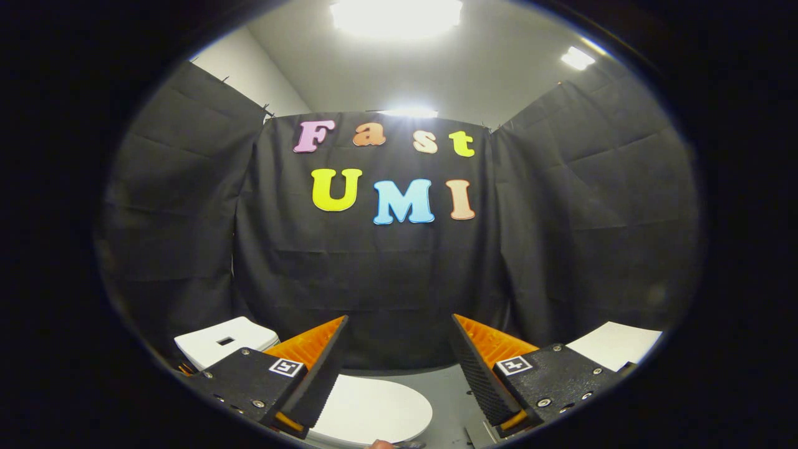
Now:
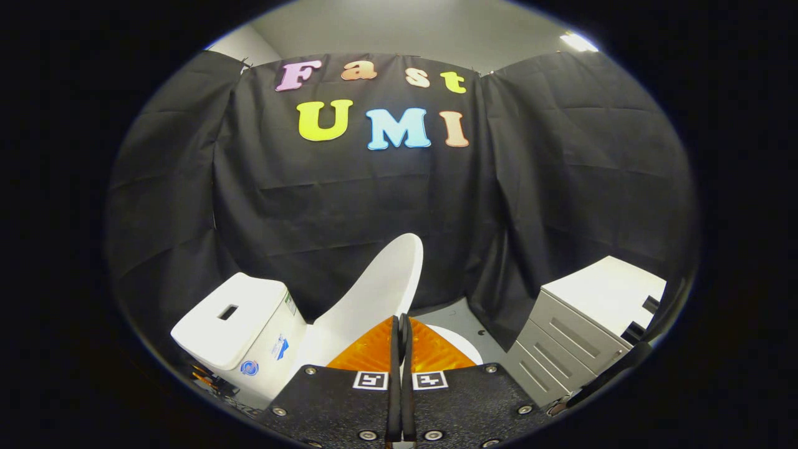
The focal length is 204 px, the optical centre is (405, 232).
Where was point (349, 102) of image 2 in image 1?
[358, 172]
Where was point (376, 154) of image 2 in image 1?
[381, 228]
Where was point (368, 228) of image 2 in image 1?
[369, 297]
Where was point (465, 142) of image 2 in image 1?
[471, 214]
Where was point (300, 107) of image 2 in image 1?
[315, 174]
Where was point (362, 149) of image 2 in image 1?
[368, 223]
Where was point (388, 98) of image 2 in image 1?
[395, 168]
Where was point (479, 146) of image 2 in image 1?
[486, 217]
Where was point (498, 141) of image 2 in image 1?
[504, 209]
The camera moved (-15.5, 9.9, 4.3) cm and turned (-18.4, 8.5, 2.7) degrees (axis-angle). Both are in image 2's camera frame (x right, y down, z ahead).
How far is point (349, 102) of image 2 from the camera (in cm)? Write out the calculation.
Same point in image 1: (358, 172)
Lens distortion: too large to triangulate
Depth ≈ 91.8 cm
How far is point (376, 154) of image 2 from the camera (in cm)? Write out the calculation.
Same point in image 1: (381, 228)
Lens distortion: too large to triangulate
Depth ≈ 100.6 cm
